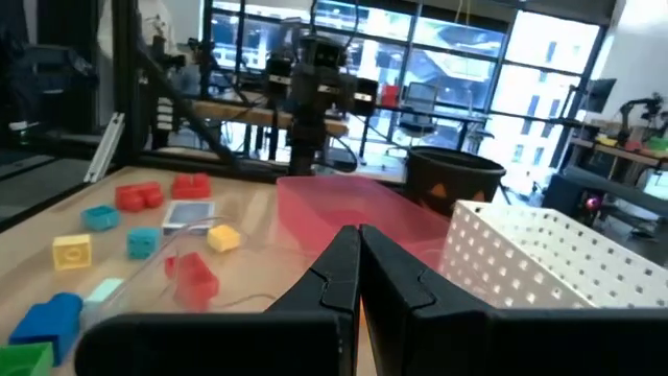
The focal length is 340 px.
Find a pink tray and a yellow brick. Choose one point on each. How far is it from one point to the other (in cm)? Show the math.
Pink tray: at (326, 203), depth ≈ 64.0 cm
Yellow brick: at (73, 250), depth ≈ 36.7 cm
Difference in the image plane ≈ 27.4 cm
Depth difference = 64.0 − 36.7 = 27.3 cm
Total distance = √(difference in the image plane² + depth difference²) = √(27.4² + 27.3²) = 38.7 cm
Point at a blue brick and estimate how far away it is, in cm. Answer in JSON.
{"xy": [100, 218], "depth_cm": 44.6}
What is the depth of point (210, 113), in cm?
163.9
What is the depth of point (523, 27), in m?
3.817
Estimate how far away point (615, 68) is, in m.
3.680
